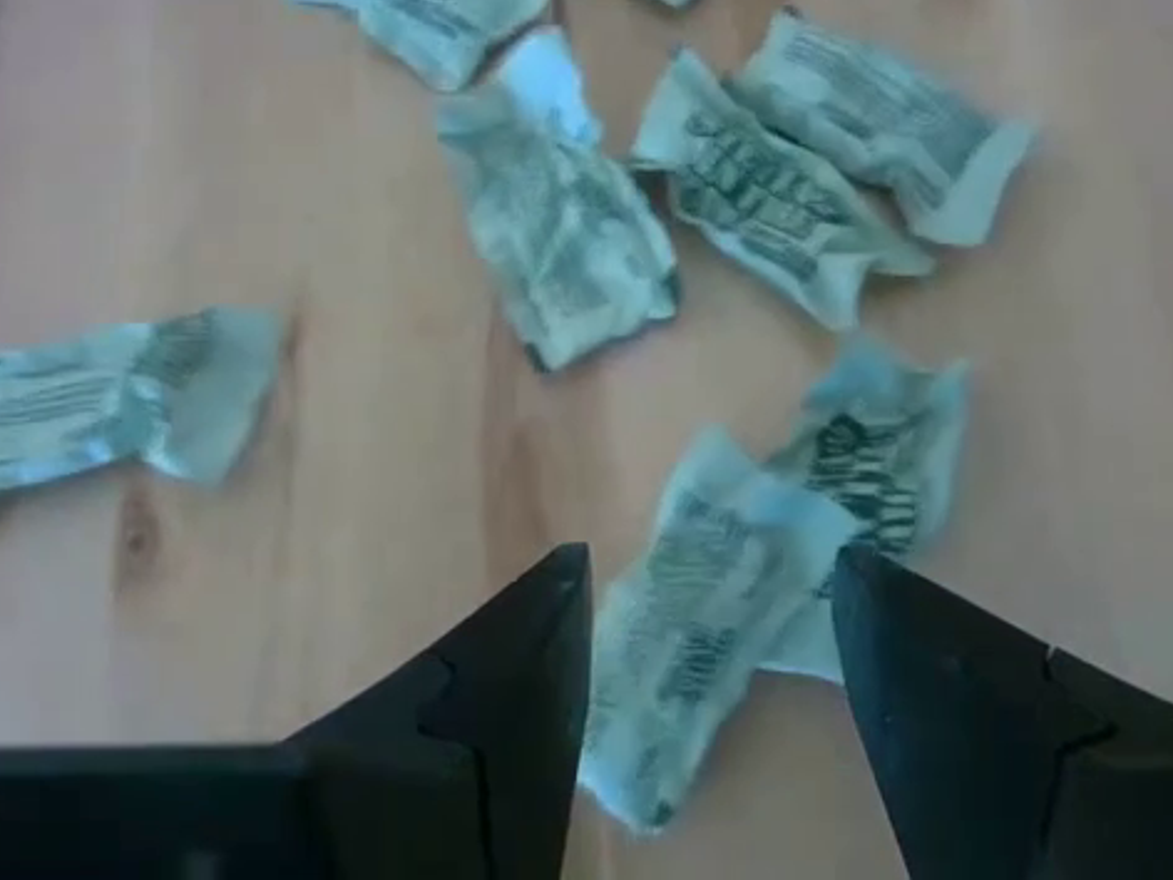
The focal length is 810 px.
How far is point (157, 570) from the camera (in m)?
0.134
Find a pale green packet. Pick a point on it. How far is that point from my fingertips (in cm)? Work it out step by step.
Where the fingertips would meet: at (718, 581), depth ≈ 11.0 cm
Pale green packet: at (567, 232), depth ≈ 14.0 cm
Ahead = object depth − fingertip depth = 14.0 − 11.0 = 3.0 cm
Right of the fingertips ≈ -2.3 cm
Down from the fingertips ≈ -5.5 cm
Distance = √(ahead² + right² + down²) = √(3.0² + (-2.3)² + (-5.5)²) = 6.7 cm
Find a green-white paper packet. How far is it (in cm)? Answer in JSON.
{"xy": [776, 210], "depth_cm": 13.6}
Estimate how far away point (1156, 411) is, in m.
0.129
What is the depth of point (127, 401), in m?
0.135
